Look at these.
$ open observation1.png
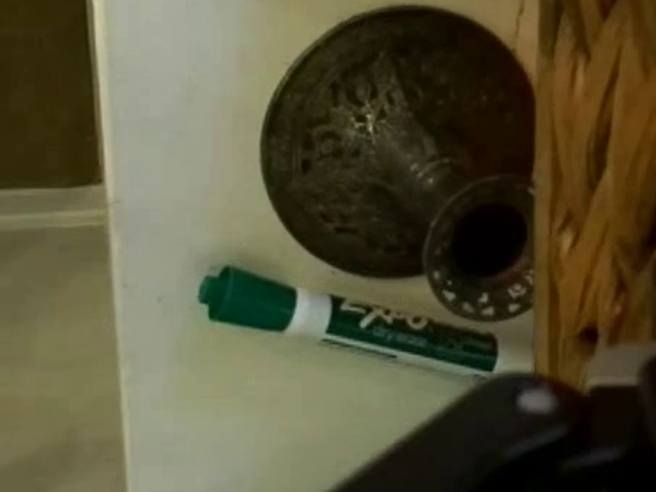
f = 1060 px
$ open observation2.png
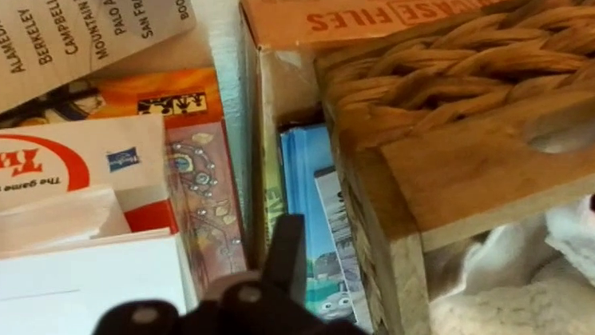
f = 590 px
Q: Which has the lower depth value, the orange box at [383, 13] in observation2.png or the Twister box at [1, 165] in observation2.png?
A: the Twister box
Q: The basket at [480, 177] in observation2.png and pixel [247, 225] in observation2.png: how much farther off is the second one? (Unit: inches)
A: 7.0in
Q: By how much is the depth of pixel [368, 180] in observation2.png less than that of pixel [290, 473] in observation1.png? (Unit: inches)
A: 7.8in
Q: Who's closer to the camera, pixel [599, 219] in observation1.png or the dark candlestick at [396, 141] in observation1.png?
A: pixel [599, 219] in observation1.png
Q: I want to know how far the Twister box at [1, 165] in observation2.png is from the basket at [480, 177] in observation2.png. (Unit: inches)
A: 7.4in
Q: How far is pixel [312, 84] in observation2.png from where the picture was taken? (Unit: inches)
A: 11.1in
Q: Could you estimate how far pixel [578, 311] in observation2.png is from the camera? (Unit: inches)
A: 9.9in
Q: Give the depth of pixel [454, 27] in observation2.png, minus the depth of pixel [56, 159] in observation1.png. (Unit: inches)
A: -47.2in
